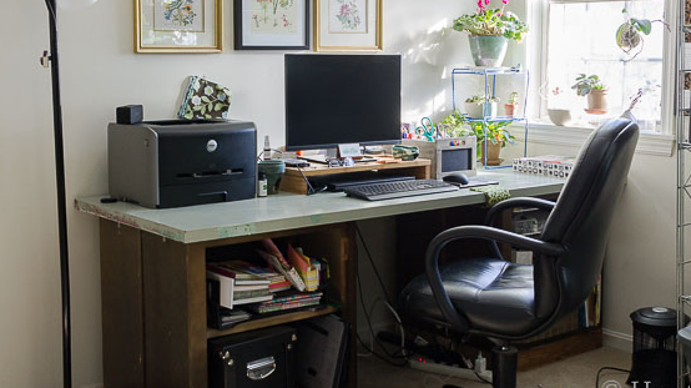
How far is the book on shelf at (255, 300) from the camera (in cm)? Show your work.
Edges: (232, 302), (272, 296)
Actual size ≈ 12.4 cm
Size in pixels = √((272 − 232)² + (302 − 296)²) = 40 px
Focal length ≈ 890 px
Depth = focal length × actual size / size in pixels = 890 × 12.4 / 40 = 275.9 cm
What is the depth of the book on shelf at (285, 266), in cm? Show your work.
Edges: (262, 240), (303, 291)
Actual size ≈ 21.2 cm
Size in pixels = √((303 − 262)² + (291 − 240)²) = 65 px
Depth = focal length × actual size / size in pixels = 890 × 21.2 / 65 = 290.3 cm
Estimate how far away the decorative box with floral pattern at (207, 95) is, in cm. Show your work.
Edges: (180, 97), (231, 97)
Actual size ≈ 19.0 cm
Size in pixels = 231 − 180 = 51 px
Depth = focal length × actual size / size in pixels = 890 × 19.0 / 51 = 331.6 cm
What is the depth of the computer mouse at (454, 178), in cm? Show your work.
Edges: (442, 177), (469, 180)
Actual size ≈ 10.2 cm
Size in pixels = √((469 − 442)² + (180 − 177)²) = 27 px
Depth = focal length × actual size / size in pixels = 890 × 10.2 / 27 = 336.2 cm
